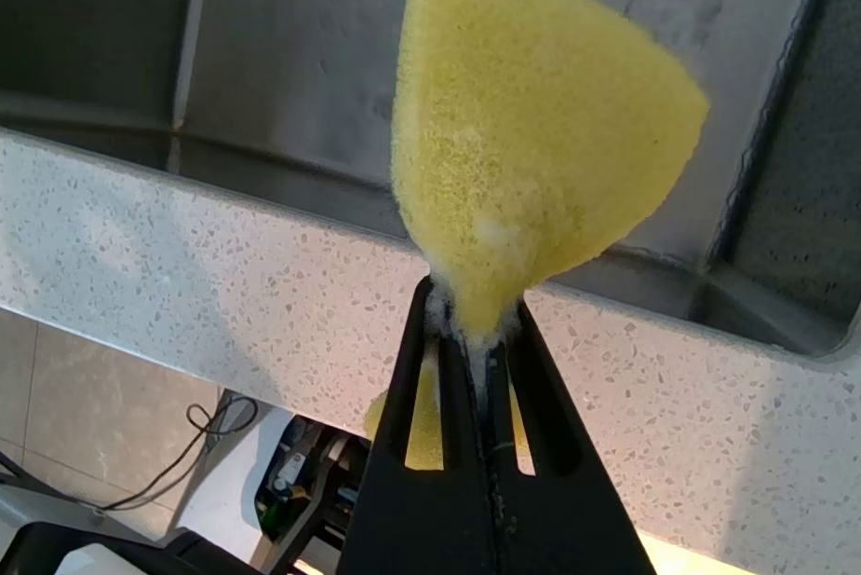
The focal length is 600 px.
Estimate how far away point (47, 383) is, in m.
1.497
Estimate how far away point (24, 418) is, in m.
1.524
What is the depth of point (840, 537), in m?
0.268
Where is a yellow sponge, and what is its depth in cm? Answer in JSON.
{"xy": [533, 138], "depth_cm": 9.3}
